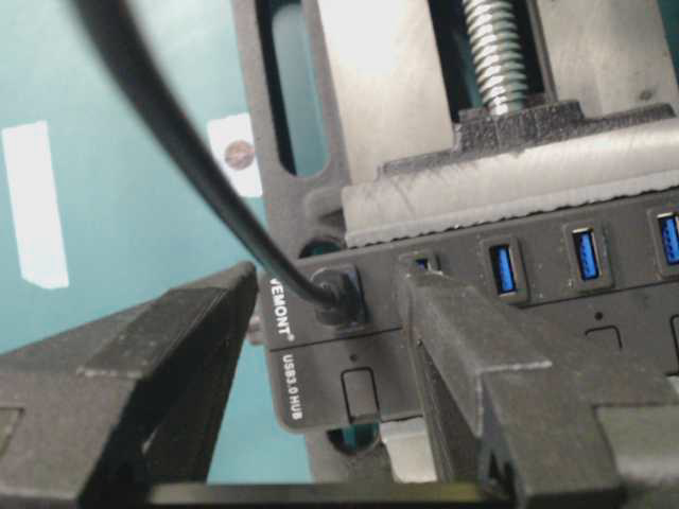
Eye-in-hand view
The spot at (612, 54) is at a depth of 200 millimetres.
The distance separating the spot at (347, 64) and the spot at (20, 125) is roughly 130 millimetres.
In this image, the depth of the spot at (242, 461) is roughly 236 millimetres.
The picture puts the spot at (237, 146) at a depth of 243 millimetres.
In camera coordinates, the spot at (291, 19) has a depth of 244 millimetres.
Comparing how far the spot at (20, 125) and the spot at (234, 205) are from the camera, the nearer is the spot at (234, 205).
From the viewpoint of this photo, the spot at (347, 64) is 210 millimetres away.
